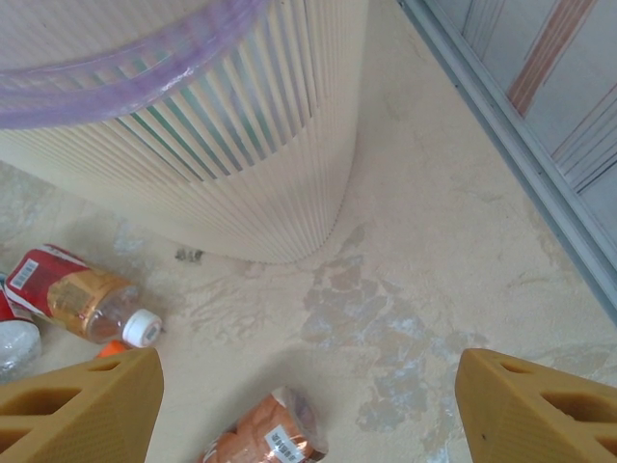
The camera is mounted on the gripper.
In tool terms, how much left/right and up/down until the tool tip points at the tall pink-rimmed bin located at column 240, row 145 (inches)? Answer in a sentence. I'd say 1.1 in left and 1.4 in up.
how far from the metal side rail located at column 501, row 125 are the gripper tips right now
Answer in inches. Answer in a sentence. I'd put it at 16.2 in.
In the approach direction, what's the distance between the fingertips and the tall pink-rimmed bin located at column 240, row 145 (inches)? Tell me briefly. The tall pink-rimmed bin located at column 240, row 145: 3.1 in.
